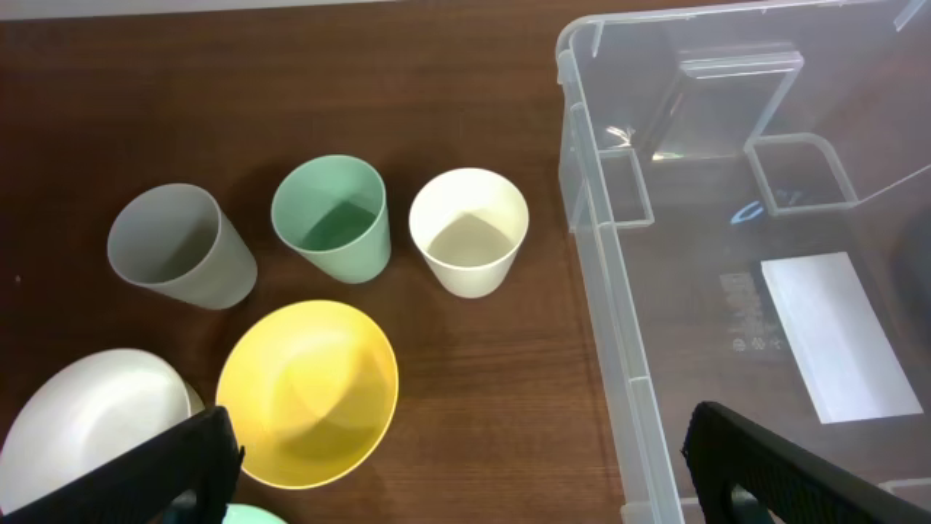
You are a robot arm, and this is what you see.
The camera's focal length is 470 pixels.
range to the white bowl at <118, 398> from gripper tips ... 0.357 metres.
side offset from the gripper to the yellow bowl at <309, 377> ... 0.118 metres left.
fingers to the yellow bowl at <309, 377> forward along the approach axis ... 0.206 metres.
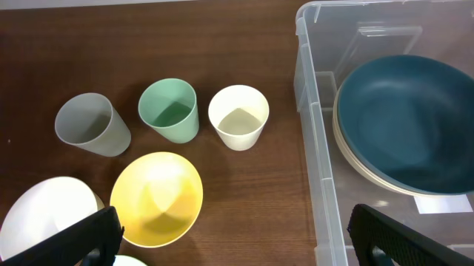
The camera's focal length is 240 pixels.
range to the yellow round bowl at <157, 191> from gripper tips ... 0.286 metres.
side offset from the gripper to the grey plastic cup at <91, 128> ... 0.221 metres left.
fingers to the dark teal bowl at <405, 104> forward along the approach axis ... 0.271 metres.
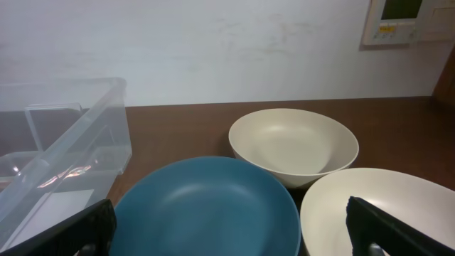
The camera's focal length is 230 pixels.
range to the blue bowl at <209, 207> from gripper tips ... 0.229 metres.
